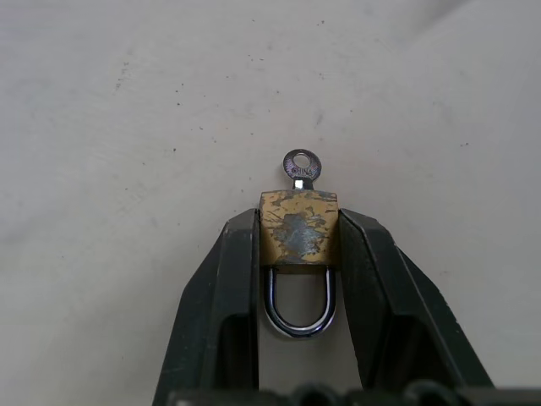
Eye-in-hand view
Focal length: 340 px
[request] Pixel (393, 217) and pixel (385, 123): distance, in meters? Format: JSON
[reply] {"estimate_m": 0.039}
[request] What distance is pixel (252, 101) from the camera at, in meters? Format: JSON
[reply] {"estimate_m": 0.124}
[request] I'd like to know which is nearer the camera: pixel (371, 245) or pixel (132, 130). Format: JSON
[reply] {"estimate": "pixel (371, 245)"}
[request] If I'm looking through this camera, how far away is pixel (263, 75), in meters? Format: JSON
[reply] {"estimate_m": 0.129}
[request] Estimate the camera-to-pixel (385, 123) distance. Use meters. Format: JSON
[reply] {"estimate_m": 0.126}
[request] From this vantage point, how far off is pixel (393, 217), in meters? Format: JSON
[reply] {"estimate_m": 0.109}
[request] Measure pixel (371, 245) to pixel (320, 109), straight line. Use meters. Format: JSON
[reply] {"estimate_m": 0.067}
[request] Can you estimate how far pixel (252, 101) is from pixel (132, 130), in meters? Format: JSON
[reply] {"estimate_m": 0.044}
